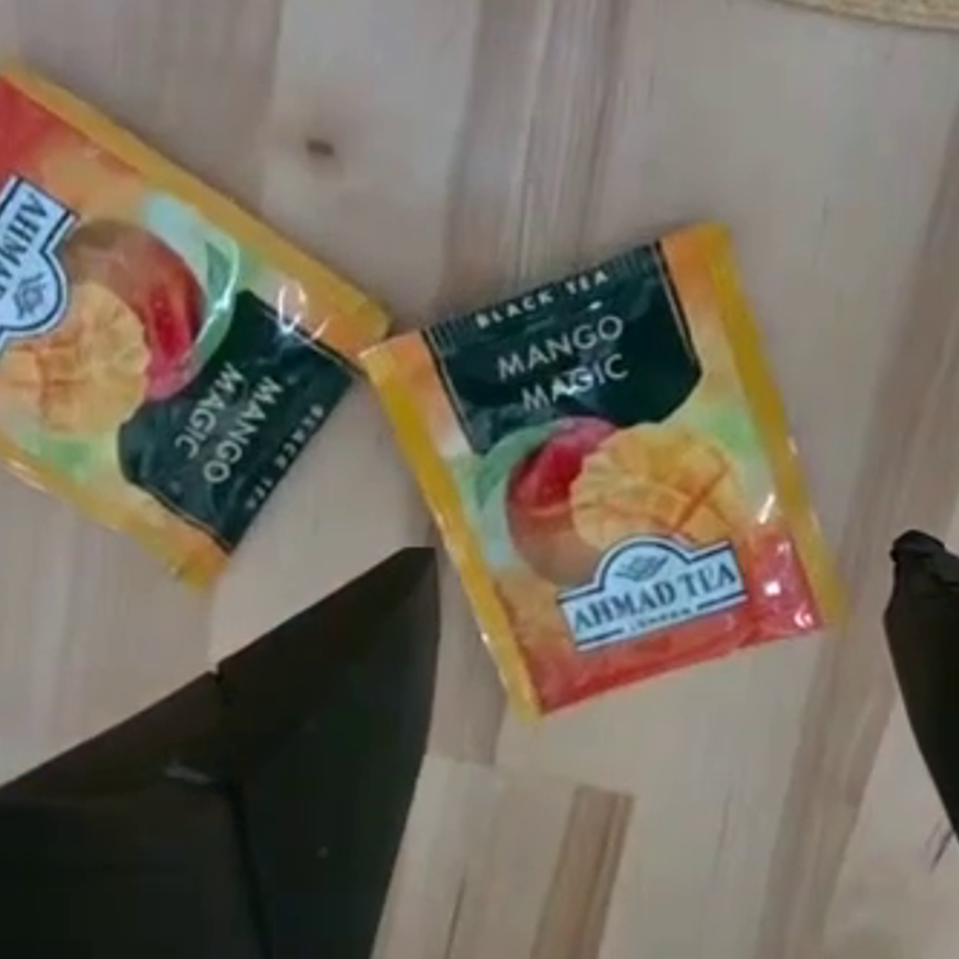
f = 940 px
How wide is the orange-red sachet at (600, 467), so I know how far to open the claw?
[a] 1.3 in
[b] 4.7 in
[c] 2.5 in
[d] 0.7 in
[c]
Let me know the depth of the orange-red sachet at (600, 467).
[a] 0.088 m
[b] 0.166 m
[b]
